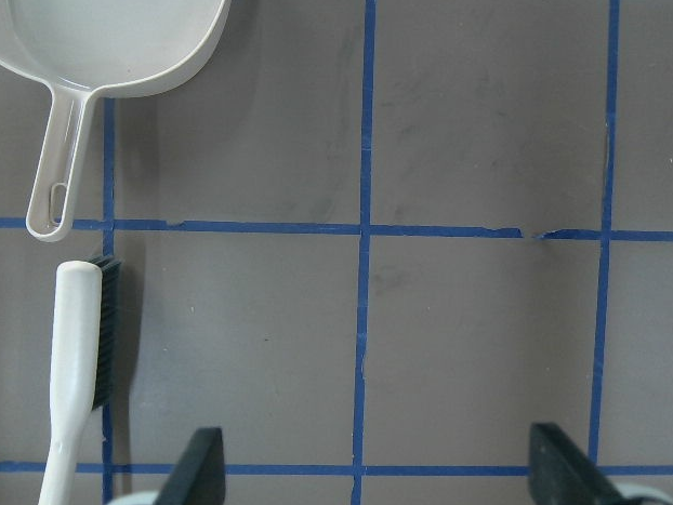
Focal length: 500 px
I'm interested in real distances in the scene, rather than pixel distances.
est. distance the point at (x=84, y=327) to the point at (x=408, y=274)	12 inches
the point at (x=604, y=207) depth from viewpoint	19 inches
camera range to the point at (x=140, y=239)	19 inches
the point at (x=408, y=274) camera distance	19 inches
estimated depth of the point at (x=84, y=327)	17 inches
